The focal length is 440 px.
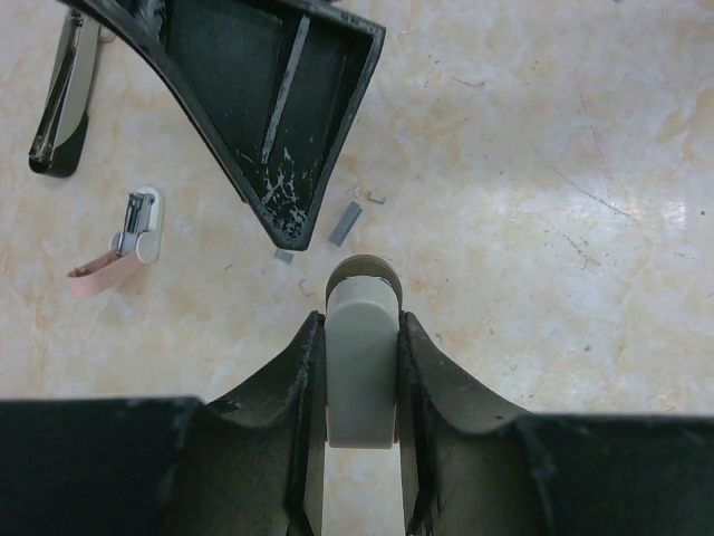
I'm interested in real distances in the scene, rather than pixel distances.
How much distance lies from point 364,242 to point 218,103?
21.3 centimetres

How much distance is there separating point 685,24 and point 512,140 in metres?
0.149

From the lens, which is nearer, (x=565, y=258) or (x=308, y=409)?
(x=308, y=409)

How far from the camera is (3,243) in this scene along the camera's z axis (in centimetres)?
39.3

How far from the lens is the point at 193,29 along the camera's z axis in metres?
0.120

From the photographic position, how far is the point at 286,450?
0.065m

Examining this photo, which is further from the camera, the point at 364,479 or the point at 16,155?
the point at 16,155

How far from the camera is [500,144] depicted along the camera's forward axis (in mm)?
328

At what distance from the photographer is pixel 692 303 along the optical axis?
0.957ft

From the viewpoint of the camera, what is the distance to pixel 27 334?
37.6 cm

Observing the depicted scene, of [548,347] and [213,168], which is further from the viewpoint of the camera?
[213,168]

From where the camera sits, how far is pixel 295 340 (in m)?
0.117

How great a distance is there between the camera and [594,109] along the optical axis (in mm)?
319

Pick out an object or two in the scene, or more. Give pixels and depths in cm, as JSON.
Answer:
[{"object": "pink-and-white mini stapler", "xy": [128, 235], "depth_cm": 35.1}, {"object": "small grey-beige mini stapler", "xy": [359, 370], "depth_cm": 12.7}, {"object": "black stapler", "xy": [66, 101], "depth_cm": 37.0}]

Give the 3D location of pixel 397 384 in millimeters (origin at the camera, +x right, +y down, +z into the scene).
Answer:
(11, 35, 131)

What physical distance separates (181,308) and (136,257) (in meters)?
0.053

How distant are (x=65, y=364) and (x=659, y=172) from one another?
491 millimetres

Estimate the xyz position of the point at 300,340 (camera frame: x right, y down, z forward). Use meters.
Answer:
(-0.017, 0.019, 0.116)
